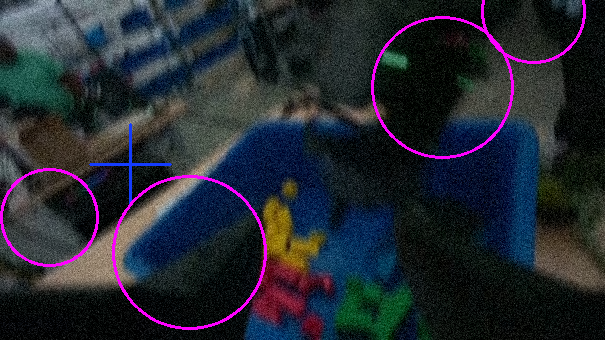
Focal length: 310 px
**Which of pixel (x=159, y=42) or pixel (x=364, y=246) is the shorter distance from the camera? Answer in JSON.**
{"estimate": "pixel (x=364, y=246)"}

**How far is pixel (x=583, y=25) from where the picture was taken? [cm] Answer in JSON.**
{"estimate_cm": 37.3}

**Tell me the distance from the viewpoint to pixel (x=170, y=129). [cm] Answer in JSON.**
{"estimate_cm": 252.9}

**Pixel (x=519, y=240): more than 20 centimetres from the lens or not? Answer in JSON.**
{"estimate": true}

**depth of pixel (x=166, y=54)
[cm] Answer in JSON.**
{"estimate_cm": 504.6}

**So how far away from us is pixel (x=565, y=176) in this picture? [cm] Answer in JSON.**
{"estimate_cm": 49.7}

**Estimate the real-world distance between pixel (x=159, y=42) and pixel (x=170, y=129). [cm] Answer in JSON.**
{"estimate_cm": 327.5}

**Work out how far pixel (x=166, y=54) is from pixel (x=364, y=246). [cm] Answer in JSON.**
{"estimate_cm": 546.2}

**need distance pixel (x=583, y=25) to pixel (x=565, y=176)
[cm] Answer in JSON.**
{"estimate_cm": 24.1}

